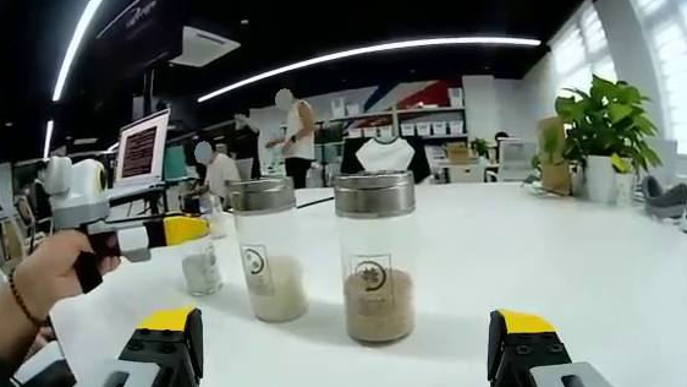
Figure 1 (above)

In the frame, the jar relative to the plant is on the left.
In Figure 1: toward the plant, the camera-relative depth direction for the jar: farther
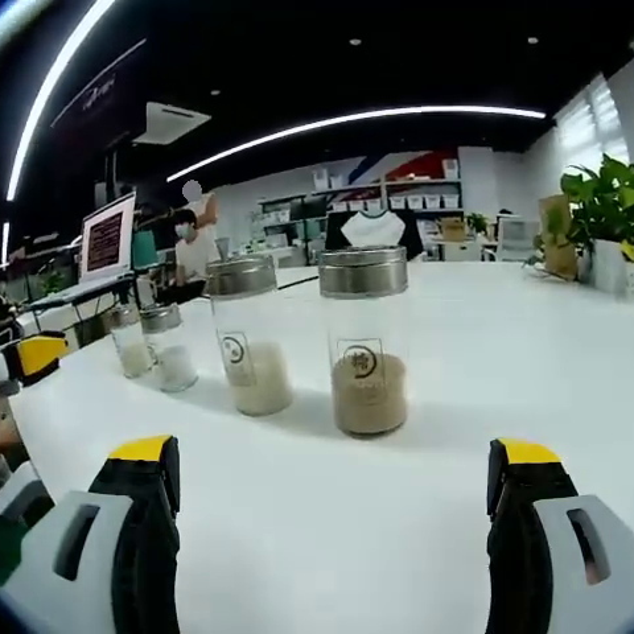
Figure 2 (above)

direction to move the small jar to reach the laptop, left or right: left
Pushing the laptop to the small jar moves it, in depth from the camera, closer
